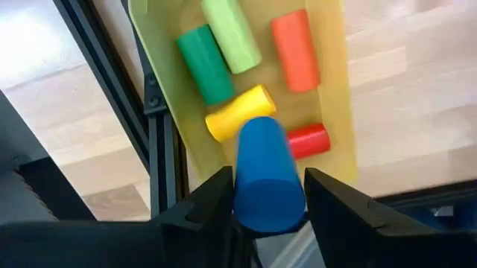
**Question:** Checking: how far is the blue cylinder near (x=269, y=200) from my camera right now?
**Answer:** Approximately 9.1 centimetres

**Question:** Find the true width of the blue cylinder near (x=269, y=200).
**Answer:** Approximately 2.5 centimetres

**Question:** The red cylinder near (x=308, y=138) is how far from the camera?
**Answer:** Approximately 22.5 centimetres

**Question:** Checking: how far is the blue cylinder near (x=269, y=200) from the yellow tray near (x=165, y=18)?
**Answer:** Approximately 17.2 centimetres

